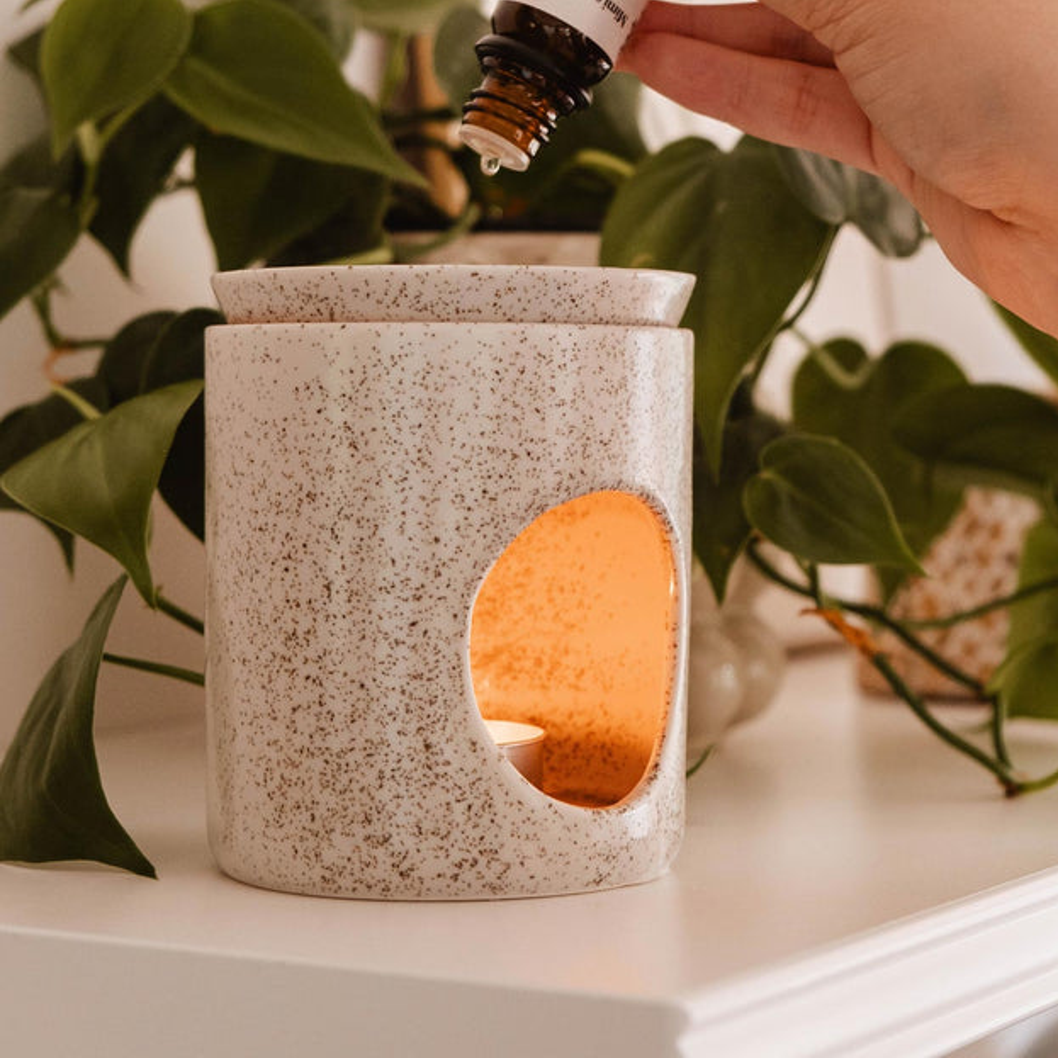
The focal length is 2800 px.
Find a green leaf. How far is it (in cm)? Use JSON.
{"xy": [720, 250], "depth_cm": 56.6}
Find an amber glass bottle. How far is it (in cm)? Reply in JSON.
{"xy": [556, 24], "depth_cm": 52.3}
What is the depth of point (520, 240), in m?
0.65
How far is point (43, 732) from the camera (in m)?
0.50
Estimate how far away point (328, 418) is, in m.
0.48
